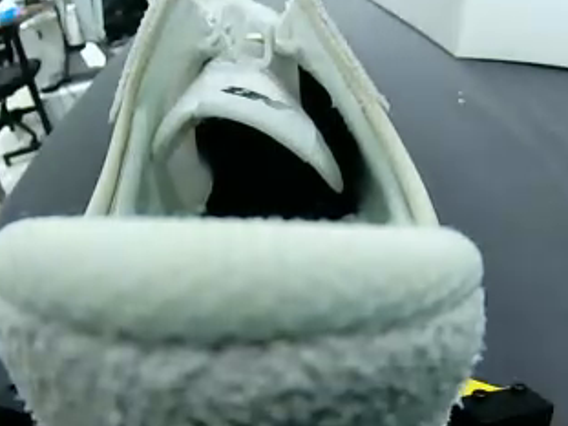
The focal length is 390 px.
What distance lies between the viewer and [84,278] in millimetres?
36

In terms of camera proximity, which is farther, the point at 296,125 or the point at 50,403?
the point at 296,125

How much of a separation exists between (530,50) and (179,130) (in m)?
0.455

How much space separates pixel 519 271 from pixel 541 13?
1.207ft

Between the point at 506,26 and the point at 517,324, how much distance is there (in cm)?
36.6

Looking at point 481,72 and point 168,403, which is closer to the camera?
point 168,403

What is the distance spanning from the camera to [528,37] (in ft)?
1.163

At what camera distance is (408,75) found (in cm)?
32.8

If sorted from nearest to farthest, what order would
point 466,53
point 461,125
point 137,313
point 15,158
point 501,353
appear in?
point 137,313 < point 501,353 < point 461,125 < point 466,53 < point 15,158

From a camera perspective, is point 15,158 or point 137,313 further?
point 15,158

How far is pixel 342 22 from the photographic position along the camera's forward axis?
1.585 ft

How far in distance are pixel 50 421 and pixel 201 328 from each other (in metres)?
0.028

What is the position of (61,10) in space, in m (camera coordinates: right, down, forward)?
(-1.248, -1.173, 1.713)

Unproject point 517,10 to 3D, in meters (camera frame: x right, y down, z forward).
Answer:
(0.263, -0.229, 0.332)

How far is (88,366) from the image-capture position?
1.44 inches

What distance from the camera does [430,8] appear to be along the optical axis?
1.334ft

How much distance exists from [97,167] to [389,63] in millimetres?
283

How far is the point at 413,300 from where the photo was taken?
0.041m

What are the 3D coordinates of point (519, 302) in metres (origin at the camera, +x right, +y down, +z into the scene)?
(0.103, 0.038, 0.143)

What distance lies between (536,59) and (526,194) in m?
0.301

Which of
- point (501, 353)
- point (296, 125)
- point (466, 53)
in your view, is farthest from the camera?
point (466, 53)

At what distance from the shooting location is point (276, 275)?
0.126 ft

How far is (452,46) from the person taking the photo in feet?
1.244
